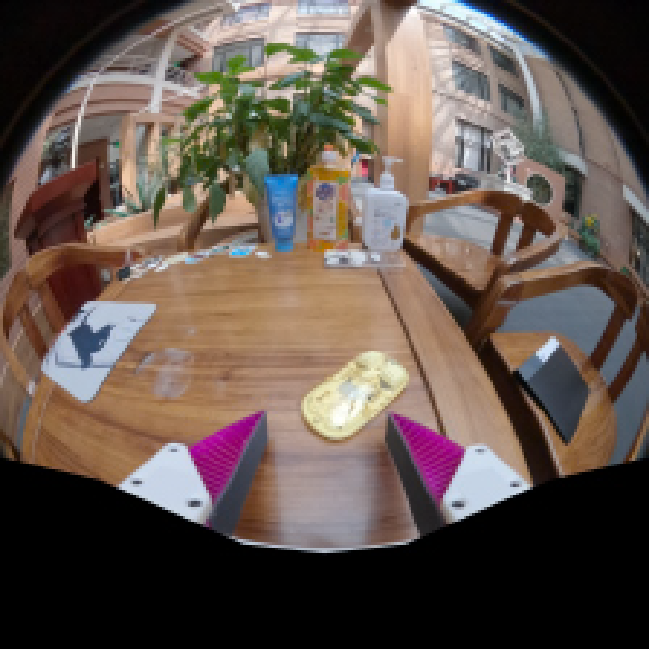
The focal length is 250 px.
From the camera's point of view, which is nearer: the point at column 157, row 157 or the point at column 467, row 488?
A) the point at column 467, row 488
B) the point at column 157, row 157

A) the point at column 467, row 488

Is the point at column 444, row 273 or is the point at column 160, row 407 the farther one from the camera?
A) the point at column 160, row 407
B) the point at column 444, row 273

B) the point at column 444, row 273

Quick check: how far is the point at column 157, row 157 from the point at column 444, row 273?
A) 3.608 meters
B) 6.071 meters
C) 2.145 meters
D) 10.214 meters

B) 6.071 meters

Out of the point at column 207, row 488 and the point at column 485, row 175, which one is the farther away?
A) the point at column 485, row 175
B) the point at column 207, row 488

A) the point at column 485, row 175

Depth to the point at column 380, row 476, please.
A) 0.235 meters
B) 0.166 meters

B) 0.166 meters

